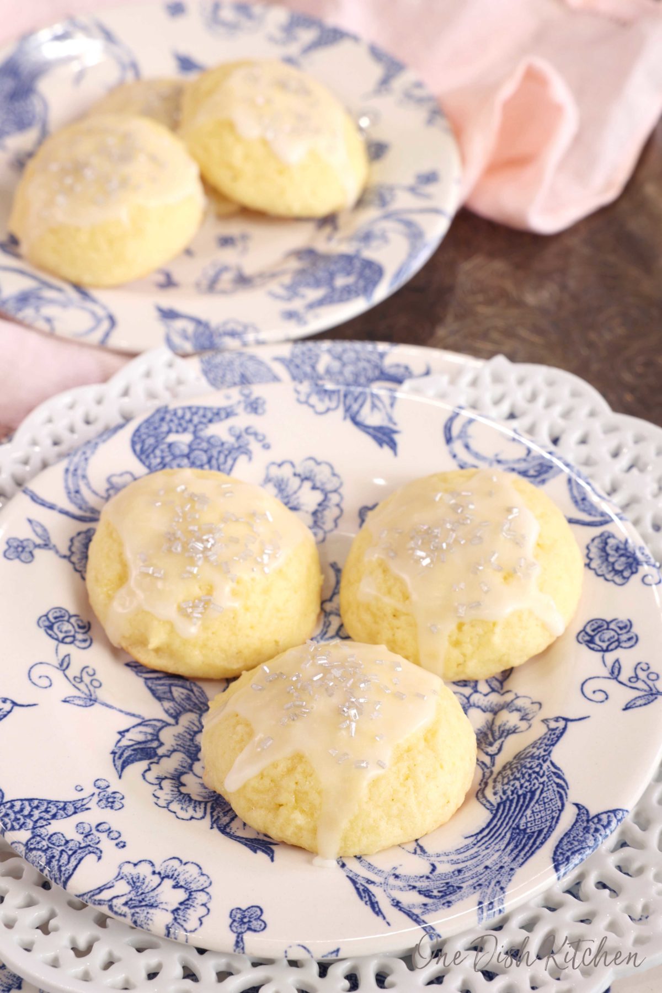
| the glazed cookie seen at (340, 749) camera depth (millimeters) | 351 |
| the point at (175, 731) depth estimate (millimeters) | 384 |
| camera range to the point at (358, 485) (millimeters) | 435 |
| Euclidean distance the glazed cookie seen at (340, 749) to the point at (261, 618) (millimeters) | 53 |
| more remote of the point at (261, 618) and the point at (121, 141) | point at (121, 141) |
